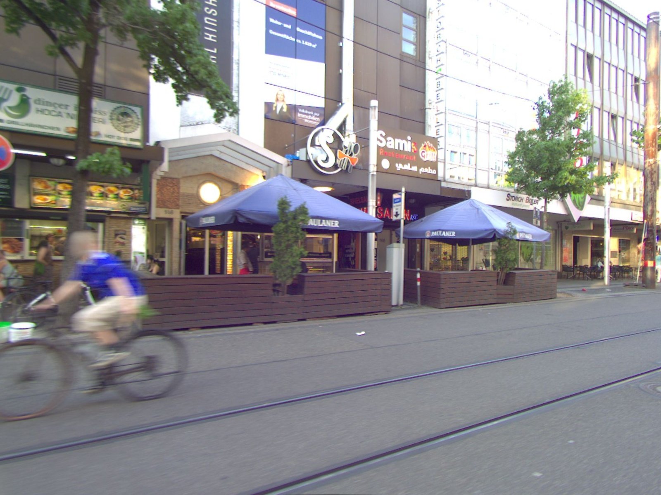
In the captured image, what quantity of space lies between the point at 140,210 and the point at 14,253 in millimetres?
3164

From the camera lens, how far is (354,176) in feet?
43.0

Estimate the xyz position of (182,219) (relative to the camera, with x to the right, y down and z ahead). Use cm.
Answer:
(-456, -83, 1255)

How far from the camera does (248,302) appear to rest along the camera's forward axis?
8.32m

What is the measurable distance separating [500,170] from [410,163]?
899 centimetres

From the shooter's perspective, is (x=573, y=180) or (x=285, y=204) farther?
(x=573, y=180)

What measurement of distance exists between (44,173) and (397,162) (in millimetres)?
10392

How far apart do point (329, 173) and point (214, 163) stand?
375cm

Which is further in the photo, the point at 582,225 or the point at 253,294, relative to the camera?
the point at 582,225

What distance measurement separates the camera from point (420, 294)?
11.8 m

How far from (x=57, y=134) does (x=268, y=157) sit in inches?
216

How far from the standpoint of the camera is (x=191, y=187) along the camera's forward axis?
42.0ft

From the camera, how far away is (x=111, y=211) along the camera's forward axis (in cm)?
1162

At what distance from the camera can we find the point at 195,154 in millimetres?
12719

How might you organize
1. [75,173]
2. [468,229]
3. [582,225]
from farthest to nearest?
1. [582,225]
2. [468,229]
3. [75,173]

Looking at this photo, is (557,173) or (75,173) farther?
(557,173)

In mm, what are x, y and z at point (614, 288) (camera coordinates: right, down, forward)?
(12145, 1682, 17324)

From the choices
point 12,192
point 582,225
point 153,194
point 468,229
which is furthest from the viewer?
point 582,225

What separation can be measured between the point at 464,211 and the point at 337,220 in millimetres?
6232

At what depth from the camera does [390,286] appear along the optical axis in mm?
11226

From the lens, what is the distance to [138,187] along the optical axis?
1152cm

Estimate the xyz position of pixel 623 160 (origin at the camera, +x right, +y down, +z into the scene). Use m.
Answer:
(20.18, -5.76, 27.94)

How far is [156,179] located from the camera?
12.1 metres
